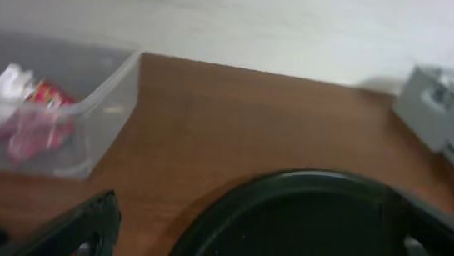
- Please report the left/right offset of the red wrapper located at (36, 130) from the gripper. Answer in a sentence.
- The sideways correction needed to align the end effector with the red wrapper located at (36, 130) is 19.1 cm to the left.
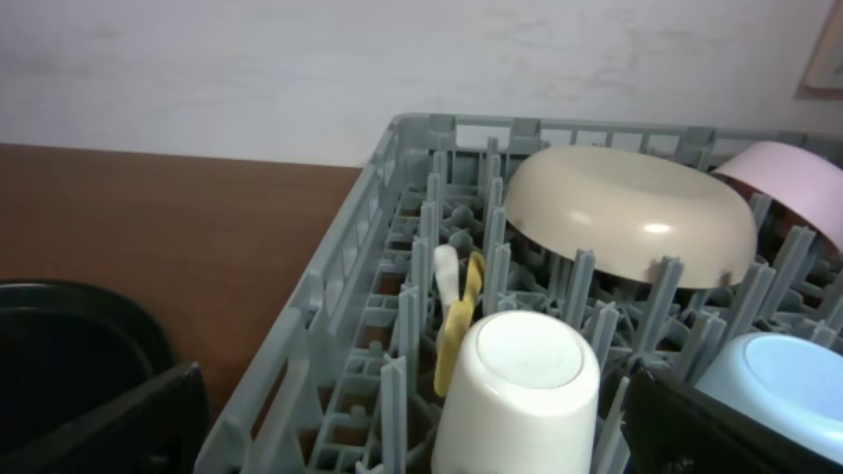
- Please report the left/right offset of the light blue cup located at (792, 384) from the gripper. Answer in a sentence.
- The sideways correction needed to align the end effector with the light blue cup located at (792, 384) is 14.8 cm to the right.
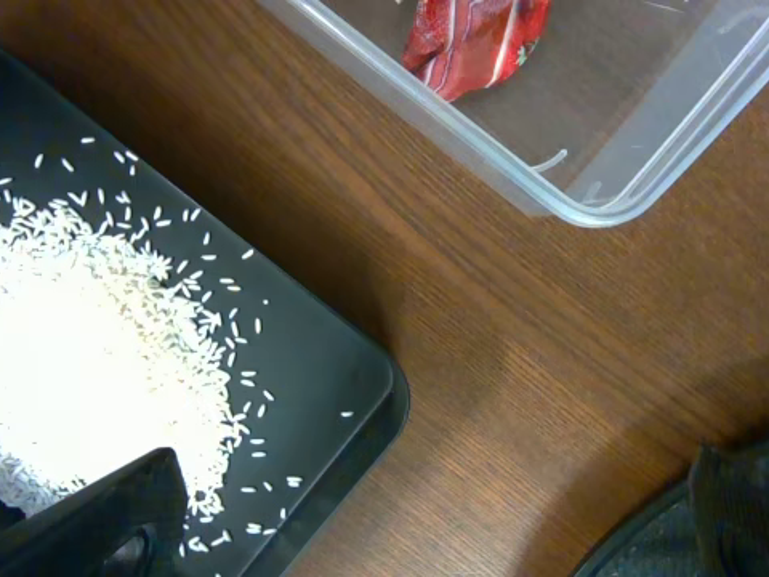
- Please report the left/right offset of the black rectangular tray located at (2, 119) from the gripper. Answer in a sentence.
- The sideways correction needed to align the end effector with the black rectangular tray located at (2, 119) is 20.1 cm to the left.
